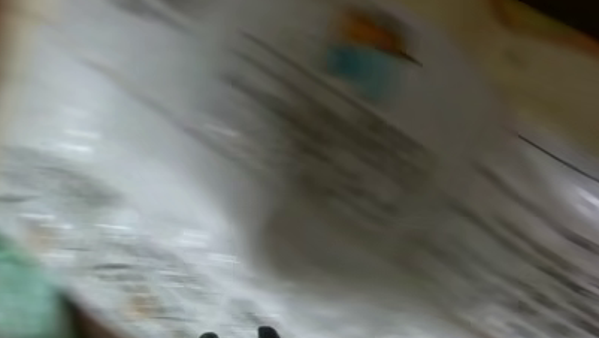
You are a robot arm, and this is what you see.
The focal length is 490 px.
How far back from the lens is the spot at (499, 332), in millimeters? 136 mm
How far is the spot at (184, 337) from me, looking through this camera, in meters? 0.162 m
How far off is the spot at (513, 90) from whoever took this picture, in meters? 0.119 m
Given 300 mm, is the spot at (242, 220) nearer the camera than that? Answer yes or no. Yes
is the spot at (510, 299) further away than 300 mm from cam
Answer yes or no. No
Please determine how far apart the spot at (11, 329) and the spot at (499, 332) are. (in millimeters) 151 mm
